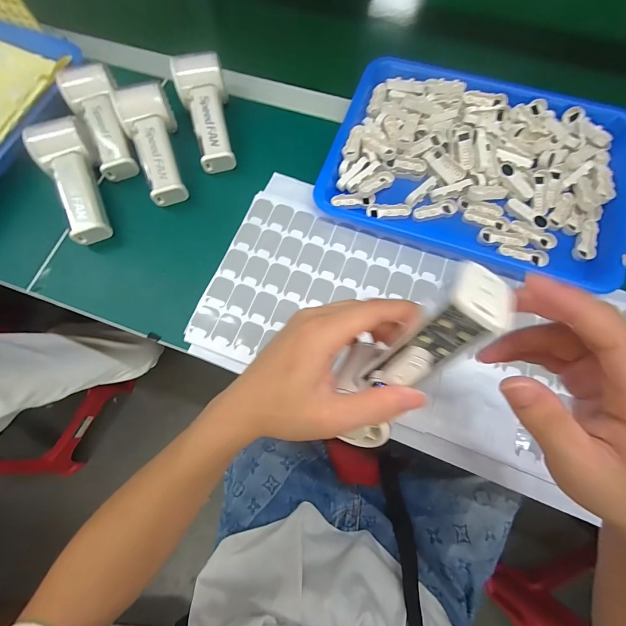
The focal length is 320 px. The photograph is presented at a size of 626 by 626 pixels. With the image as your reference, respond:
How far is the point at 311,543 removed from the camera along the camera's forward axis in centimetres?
40.3

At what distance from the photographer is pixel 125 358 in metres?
0.718

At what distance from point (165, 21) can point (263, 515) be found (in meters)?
1.502

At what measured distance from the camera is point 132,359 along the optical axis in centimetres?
73.0

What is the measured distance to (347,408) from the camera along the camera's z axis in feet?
0.599

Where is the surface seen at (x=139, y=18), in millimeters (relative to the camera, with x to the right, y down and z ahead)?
(-572, -973, 1064)

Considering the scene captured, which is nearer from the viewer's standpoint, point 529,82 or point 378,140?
point 378,140

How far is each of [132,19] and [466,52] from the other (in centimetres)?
108.9

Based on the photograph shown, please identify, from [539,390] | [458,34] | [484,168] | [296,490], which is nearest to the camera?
[539,390]

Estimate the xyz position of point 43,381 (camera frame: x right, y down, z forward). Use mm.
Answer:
(-536, 136, 642)

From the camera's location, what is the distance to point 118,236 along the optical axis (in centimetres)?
39.6

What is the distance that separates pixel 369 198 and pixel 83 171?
34.3 centimetres

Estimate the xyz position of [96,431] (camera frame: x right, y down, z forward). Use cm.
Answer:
(-65.0, 35.6, 96.9)

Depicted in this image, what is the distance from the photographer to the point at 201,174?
0.415 meters

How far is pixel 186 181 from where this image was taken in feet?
1.347

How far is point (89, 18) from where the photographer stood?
985mm

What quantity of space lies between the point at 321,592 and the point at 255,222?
428 mm

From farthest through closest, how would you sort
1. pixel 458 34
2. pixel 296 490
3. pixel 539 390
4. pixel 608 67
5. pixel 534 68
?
pixel 458 34
pixel 534 68
pixel 608 67
pixel 296 490
pixel 539 390

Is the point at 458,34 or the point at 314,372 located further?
the point at 458,34

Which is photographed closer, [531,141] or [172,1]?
[531,141]

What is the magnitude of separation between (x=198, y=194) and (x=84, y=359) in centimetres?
50.0

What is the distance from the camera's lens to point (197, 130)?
15.56 inches

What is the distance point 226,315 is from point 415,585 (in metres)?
0.390
